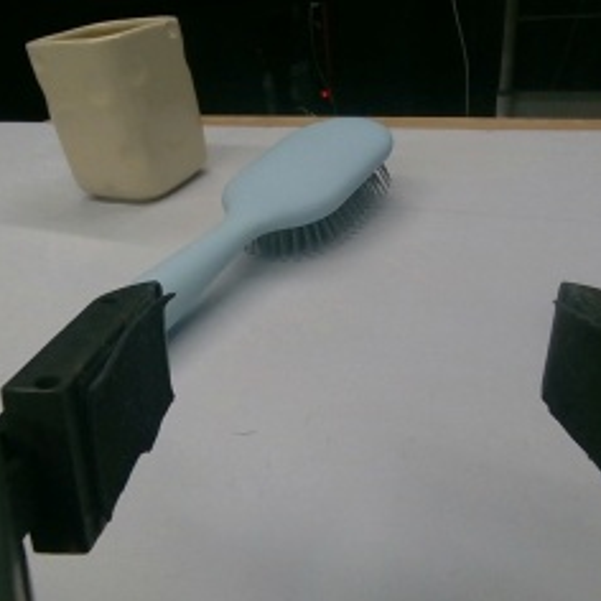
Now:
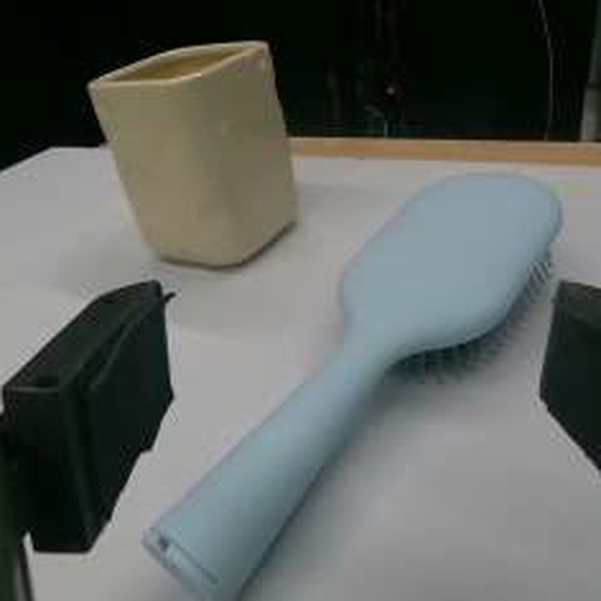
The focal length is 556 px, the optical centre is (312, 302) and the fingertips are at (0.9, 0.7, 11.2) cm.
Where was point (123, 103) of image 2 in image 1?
[55, 58]
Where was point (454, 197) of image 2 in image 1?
[316, 131]
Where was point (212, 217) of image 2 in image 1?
[130, 156]
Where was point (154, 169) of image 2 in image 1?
[81, 114]
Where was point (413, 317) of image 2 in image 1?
[270, 203]
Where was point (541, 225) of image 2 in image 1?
[374, 146]
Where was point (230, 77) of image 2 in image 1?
[145, 40]
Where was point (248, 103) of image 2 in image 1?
[159, 62]
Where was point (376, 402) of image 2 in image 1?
[246, 274]
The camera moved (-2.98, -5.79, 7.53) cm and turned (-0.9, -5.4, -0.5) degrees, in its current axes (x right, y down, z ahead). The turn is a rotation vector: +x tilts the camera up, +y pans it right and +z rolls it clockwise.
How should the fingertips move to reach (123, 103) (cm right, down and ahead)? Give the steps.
Match in image 1: (55, 58)
Lens distortion: small
With the camera's turn undone = (55, 58) rotated by (0.9, 5.4, 0.5) degrees = (117, 55)
Shift in y = 55 − 103 = -48 px
Pixels from centre = 55 − 302 = -247 px
Depth = (focal length × move down − pixels from centre × move ahead) ÷ shift = (556 × (-5.79) − (-247) × 7.53) ÷ (-48) = (-3219.24 − (-1859.91)) ÷ (-48) = -1359.33 ÷ (-48) = 28.3 cm
Right of the camera = (x − centre x) × depth ÷ focal length = (123 − 312) × 28.3 ÷ 556 = -9.6 cm
Down from the camera = (y − centre y) × depth ÷ focal length = (103 − 302) × 28.3 ÷ 556 = -10.1 cm
From the fingertips = (right, down, depth) − fingertips = (-9.6, -10.1, 28.3) − (0.9, 0.7, 11.2) = (-10.5, -10.8, 17.1) cm
Would the fingertips close on that exact spot? no
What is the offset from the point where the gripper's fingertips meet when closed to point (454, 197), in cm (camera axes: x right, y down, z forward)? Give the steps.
Match in image 1: (316, 131)
Lens distortion: small
With the camera's turn undone = (316, 131) rotated by (0.9, 5.4, 0.5) degrees = (370, 121)
Shift in x = 370 − 454 = -84 px
Pixels from centre = 370 − 312 = 58 px
Depth = (focal length × move right − pixels from centre × move ahead) ÷ shift = (556 × (-2.98) − 58 × 7.53) ÷ (-84) = (-1656.88 − 436.74) ÷ (-84) = -2093.62 ÷ (-84) = 24.9 cm
Right of the camera = (x − centre x) × depth ÷ focal length = (454 − 312) × 24.9 ÷ 556 = 6.4 cm
Down from the camera = (y − centre y) × depth ÷ focal length = (197 − 302) × 24.9 ÷ 556 = -4.7 cm
From the fingertips = (right, down, depth) − fingertips = (6.4, -4.7, 24.9) − (0.9, 0.7, 11.2) = (5.5, -5.4, 13.7) cm
Would the fingertips close on that exact spot? no
